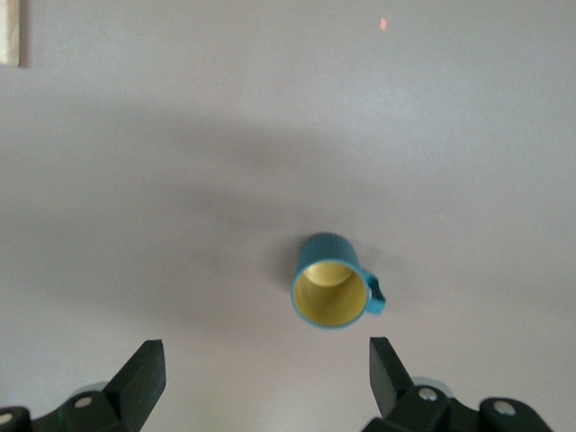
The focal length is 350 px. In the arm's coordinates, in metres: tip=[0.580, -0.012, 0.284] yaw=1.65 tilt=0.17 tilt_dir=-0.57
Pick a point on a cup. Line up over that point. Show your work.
Cup: pixel (332, 292)
Going straight down, the gripper lands at: (303, 208)
Offset right in the image ≈ 0.039 m
Offset up in the image ≈ -0.103 m
Image right, in the arm's axes = (cos(yaw), sin(yaw)) = (cos(1.65), sin(1.65)) = (-0.079, 0.997)
Image up, in the arm's axes = (-sin(yaw), cos(yaw)) = (-0.997, -0.079)
Move = offset right * image right + offset up * image up = 0.039 * (-0.079, 0.997) + (-0.103) * (-0.997, -0.079) = (0.100, 0.047) m
Target = tip + move = (0.580, -0.012) + (0.100, 0.047) = (0.680, 0.035) m
Distance to move = sqrt(0.100^2 + 0.047^2) = 0.110 m
Already lined up (within 0.02 m)? 0.110 >= 0.02, so no
